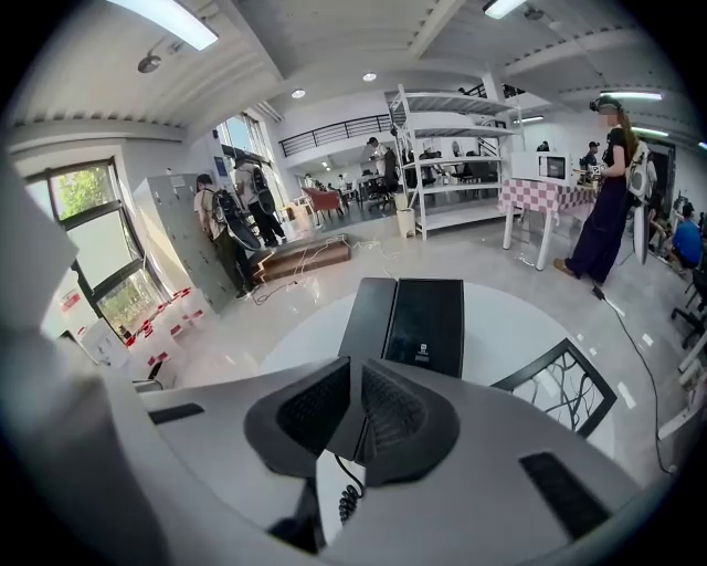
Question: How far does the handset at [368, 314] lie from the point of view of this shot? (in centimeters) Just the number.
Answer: 17.4

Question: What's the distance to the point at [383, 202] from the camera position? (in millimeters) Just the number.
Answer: 3473

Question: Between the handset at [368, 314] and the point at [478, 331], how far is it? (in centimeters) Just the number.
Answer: 16.9

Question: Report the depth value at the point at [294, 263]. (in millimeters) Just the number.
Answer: 2264

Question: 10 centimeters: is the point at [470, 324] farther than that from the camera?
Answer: yep

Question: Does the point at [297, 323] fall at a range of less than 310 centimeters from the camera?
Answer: yep

